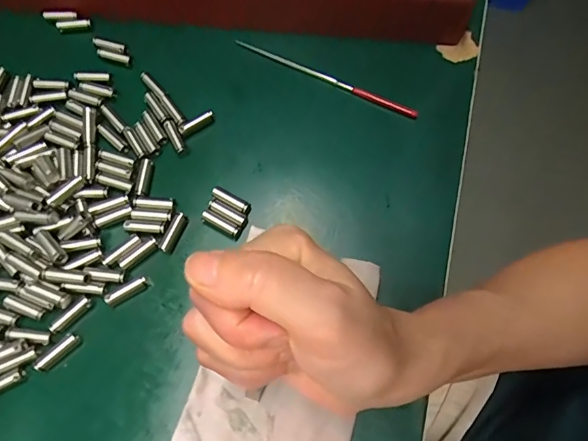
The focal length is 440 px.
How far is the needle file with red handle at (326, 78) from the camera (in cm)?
30.5
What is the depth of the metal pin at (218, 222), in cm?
26.6
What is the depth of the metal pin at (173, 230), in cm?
26.3
